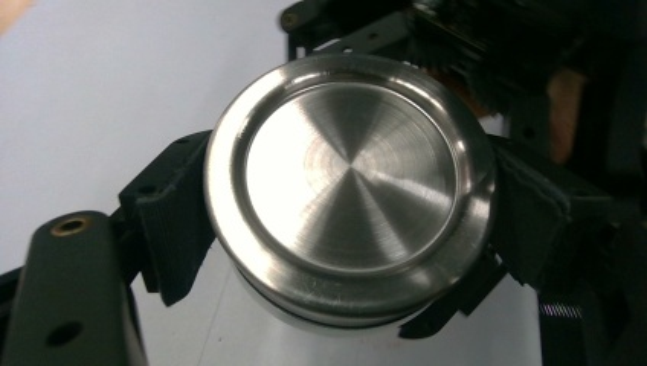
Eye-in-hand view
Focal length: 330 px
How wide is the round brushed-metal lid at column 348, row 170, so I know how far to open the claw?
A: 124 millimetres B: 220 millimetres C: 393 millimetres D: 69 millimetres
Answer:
D
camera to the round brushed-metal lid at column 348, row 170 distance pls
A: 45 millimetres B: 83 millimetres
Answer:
B
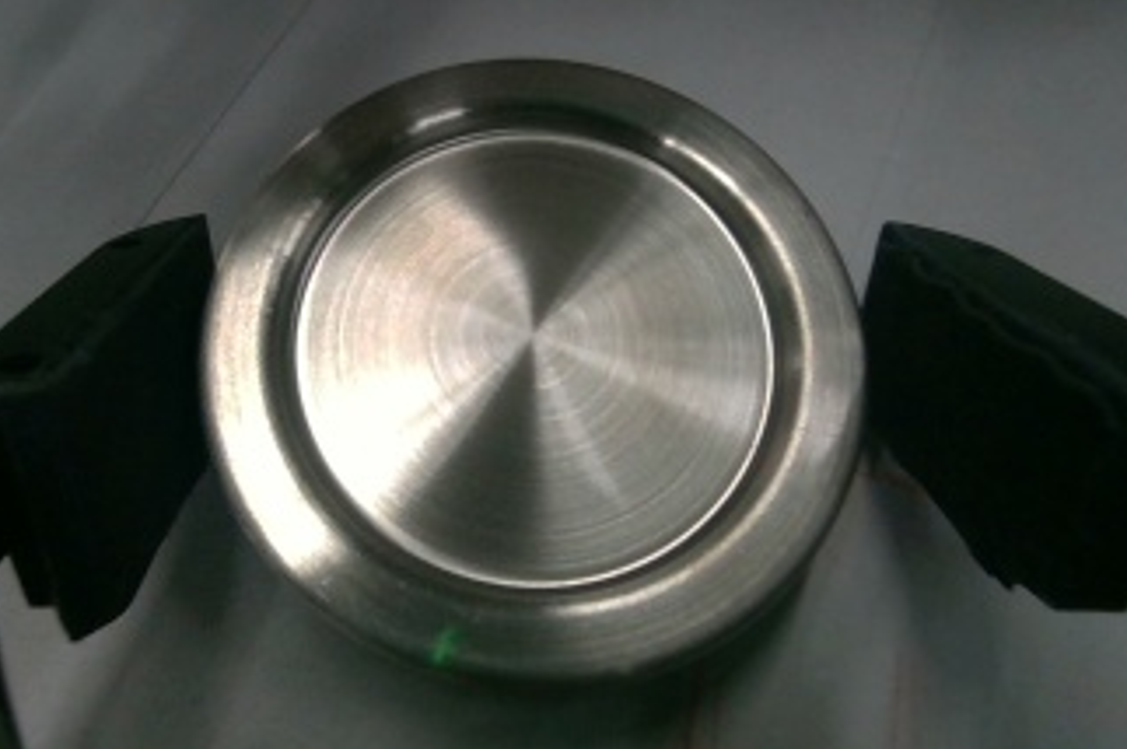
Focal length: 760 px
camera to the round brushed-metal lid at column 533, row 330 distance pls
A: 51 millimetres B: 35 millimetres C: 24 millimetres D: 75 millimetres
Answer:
D
